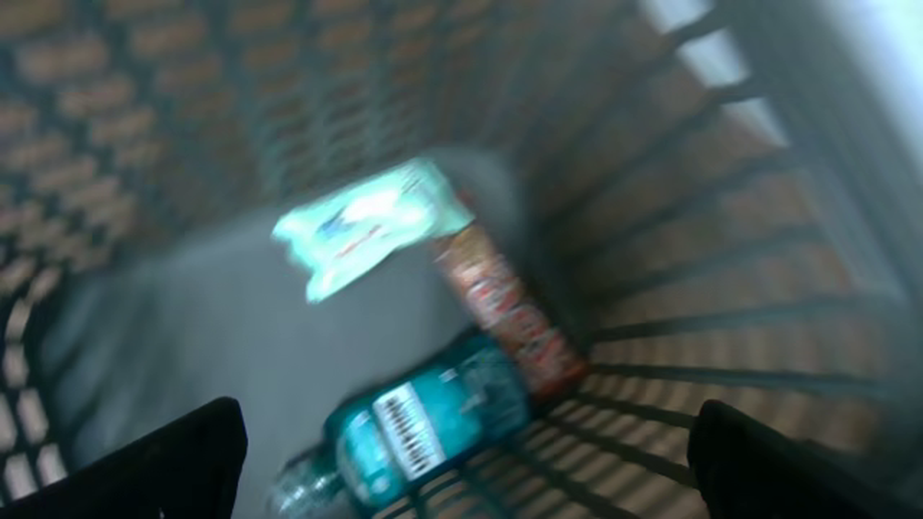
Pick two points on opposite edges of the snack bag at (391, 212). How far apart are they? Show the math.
Actual size ≈ 12.8 cm
Edges: (295, 261), (447, 184)
Size in pixels = √((447 − 295)² + (261 − 184)²) = 170 px
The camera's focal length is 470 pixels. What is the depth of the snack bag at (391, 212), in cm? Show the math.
Distance = focal length × actual size / size in pixels = 470 × 12.8 / 170 = 35.4 cm
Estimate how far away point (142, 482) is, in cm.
6.8
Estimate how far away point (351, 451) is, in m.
0.291
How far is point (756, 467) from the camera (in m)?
0.073
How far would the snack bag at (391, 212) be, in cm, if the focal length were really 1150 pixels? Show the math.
Distance = focal length × actual size / size in pixels = 1150 × 12.8 / 170 = 86.6 cm
